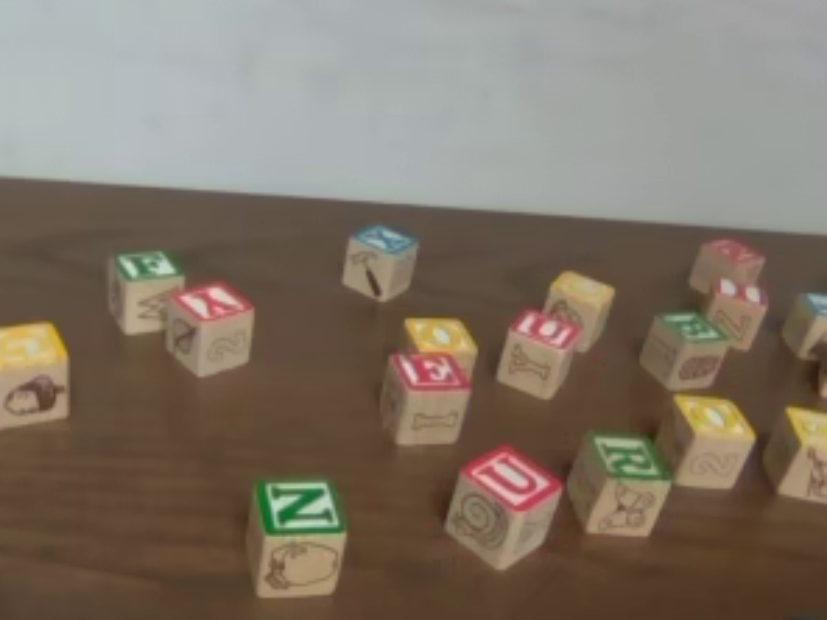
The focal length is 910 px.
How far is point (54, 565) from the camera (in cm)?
31.4
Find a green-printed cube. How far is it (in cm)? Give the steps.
Pixel: (621, 478)
Opposite edges: (618, 434), (618, 534)
Size in the image = 534 − 434 = 100 px
Physical size ≈ 4.1 cm
Depth = focal length × physical size / size in the image = 910 × 4.1 / 100 = 37.3 cm
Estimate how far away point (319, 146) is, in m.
0.61
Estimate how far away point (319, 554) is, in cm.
30.9
